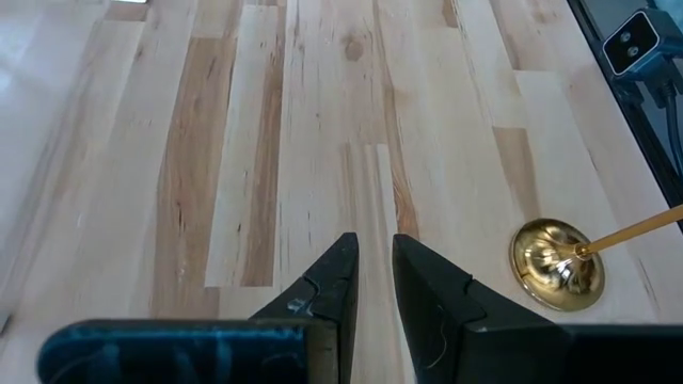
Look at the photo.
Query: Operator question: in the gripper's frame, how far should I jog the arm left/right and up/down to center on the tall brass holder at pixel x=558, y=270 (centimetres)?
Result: 14.0 to the right; 7.5 down
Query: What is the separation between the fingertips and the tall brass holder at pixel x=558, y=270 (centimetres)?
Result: 19.4
